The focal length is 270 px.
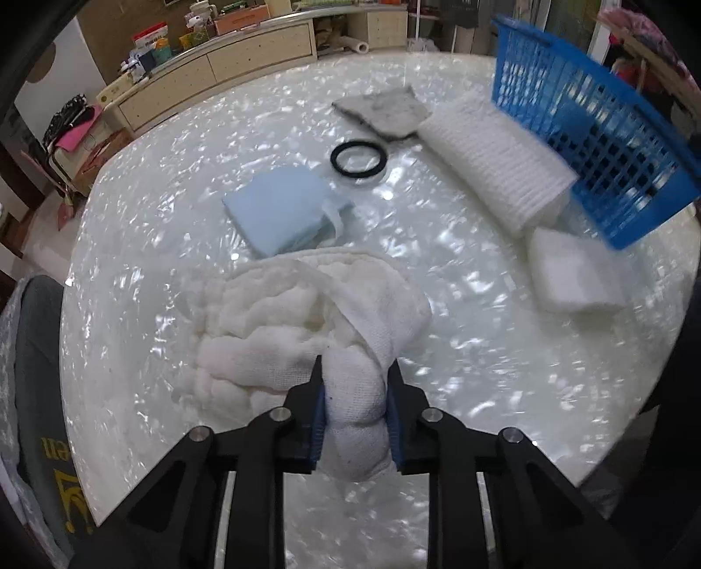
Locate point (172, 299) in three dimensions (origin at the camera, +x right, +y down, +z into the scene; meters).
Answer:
(-0.133, 0.005, 0.164)

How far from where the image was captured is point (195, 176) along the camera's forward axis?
0.214 metres

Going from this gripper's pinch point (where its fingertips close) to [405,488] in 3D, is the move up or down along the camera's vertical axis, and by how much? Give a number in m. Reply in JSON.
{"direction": "down", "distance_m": 0.072}

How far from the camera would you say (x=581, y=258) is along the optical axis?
0.469 feet

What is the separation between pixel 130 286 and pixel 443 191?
271mm

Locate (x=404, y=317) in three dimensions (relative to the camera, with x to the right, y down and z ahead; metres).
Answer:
(0.021, 0.010, 0.114)

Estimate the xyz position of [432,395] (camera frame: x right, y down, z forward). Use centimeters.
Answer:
(4.3, 5.6, 13.6)

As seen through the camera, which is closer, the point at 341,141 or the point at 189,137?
the point at 341,141

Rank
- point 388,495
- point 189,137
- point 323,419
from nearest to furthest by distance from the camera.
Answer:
point 323,419, point 388,495, point 189,137

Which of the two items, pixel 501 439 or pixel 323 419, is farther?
pixel 323 419

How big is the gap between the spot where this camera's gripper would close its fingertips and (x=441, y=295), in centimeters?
6.8

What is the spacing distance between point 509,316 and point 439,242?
0.068 meters

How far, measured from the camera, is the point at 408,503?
0.368 feet

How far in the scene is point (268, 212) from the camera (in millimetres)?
180

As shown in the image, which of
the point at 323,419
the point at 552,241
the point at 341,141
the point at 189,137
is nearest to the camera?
the point at 323,419

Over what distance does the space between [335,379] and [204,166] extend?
24.9cm

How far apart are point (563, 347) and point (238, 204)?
261 mm

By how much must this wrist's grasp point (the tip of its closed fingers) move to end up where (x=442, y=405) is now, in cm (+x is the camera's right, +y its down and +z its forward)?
(4.9, 2.7, 0.3)

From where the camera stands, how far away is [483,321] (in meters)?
0.150

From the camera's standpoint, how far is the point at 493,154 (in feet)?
0.542

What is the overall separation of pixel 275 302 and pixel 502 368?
0.440 feet

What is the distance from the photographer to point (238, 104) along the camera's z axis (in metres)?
0.270

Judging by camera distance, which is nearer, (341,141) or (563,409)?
(563,409)

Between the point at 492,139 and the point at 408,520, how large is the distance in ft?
0.885

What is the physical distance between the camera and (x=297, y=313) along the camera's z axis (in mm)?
125

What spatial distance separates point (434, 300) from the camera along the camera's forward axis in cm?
15.7

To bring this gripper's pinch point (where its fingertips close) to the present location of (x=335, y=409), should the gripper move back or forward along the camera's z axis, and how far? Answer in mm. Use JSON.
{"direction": "back", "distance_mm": 40}
